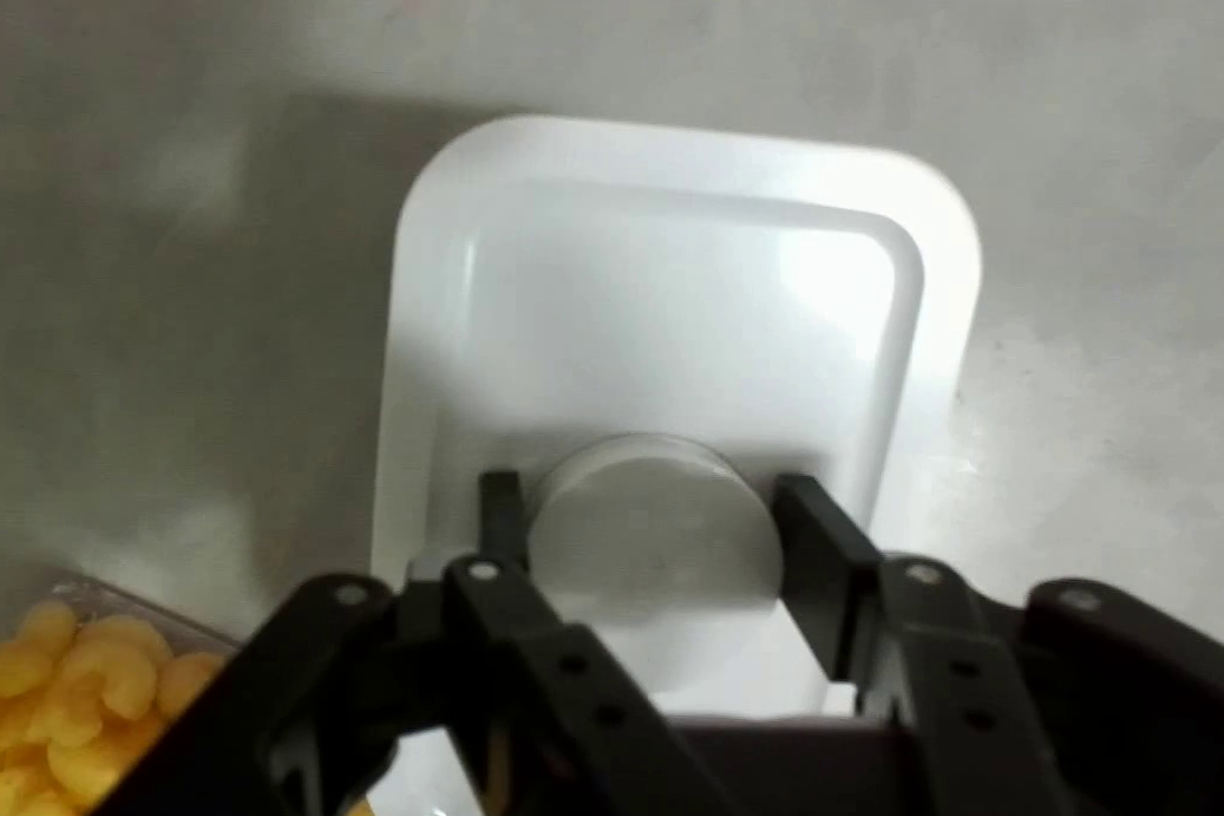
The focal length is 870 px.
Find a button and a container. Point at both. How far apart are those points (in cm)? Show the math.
Button: at (656, 536), depth ~ 16.0 cm
Container: at (60, 710), depth ~ 24.7 cm
Offset across the image ~ 16.5 cm
Depth offset = 24.7 - 16.0 = 8.7 cm
Straight-line distance = sqrt(offset across the image**2 + depth offset**2) = sqrt(16.5**2 + 8.7**2) = 18.7 cm
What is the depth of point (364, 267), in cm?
27.3
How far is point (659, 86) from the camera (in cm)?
26.3
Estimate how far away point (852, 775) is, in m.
0.089
